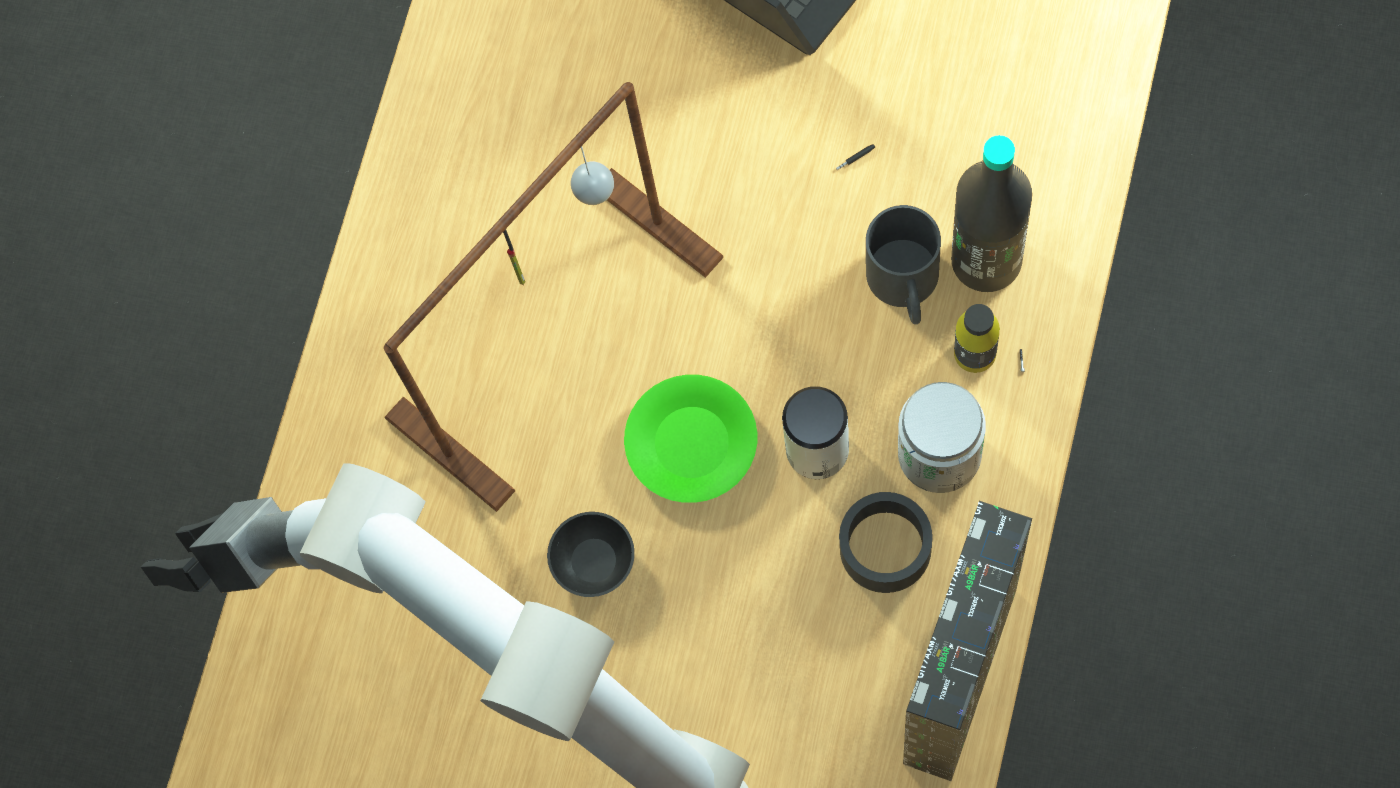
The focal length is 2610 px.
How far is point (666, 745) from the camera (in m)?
2.292
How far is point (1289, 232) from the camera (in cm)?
344.6
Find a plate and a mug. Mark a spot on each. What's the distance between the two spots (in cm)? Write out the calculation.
Plate: at (690, 438), depth ≈ 274.6 cm
Mug: at (903, 257), depth ≈ 279.1 cm
Difference in the image plane ≈ 29.8 cm
Depth difference = 279.1 − 274.6 = 4.5 cm
Total distance = √(difference in the image plane² + depth difference²) = √(29.8² + 4.5²) = 30.1 cm
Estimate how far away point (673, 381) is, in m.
2.751
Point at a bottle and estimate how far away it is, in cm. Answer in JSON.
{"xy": [976, 339], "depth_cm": 266.5}
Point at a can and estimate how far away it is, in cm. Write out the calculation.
Position in the image: (816, 432)
Opposite edges: (784, 434), (847, 431)
Apparent size = √((847 − 784)² + (434 − 431)²) = 63 px
Actual size ≈ 6.3 cm
Distance from the camera = focal length × actual size ÷ apparent size = 2610 × 6.3 ÷ 63 = 261.0 cm
